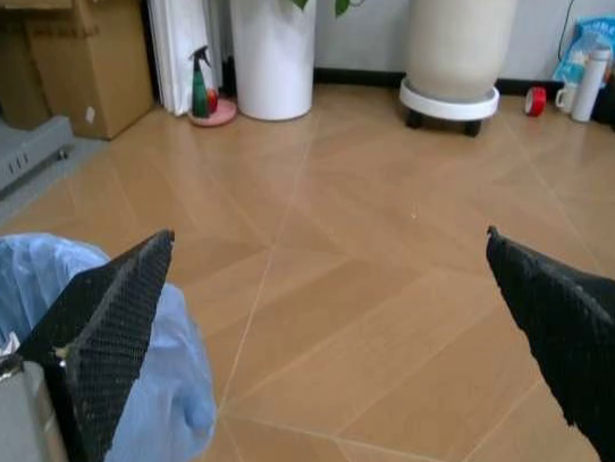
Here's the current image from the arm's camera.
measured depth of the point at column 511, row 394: 2.3 ft
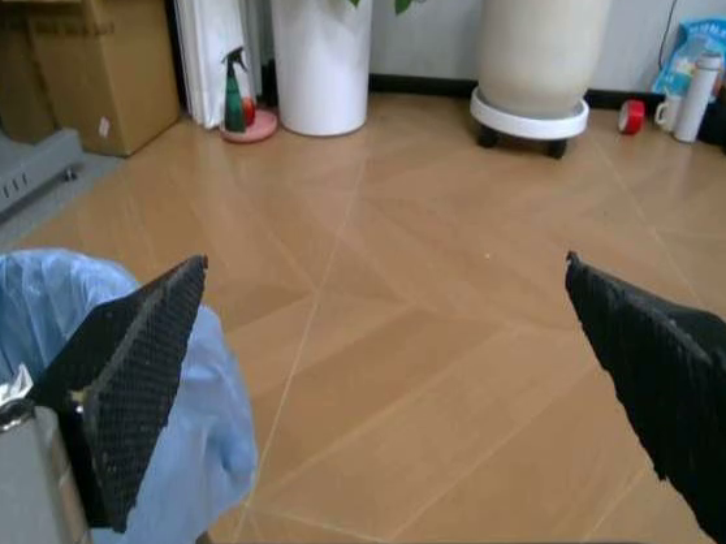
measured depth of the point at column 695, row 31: 5.3 ft
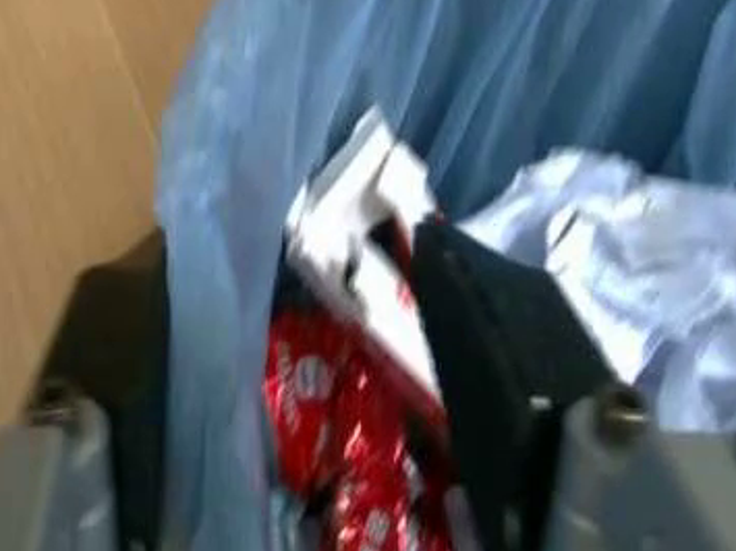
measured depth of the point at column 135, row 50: 1.4 ft
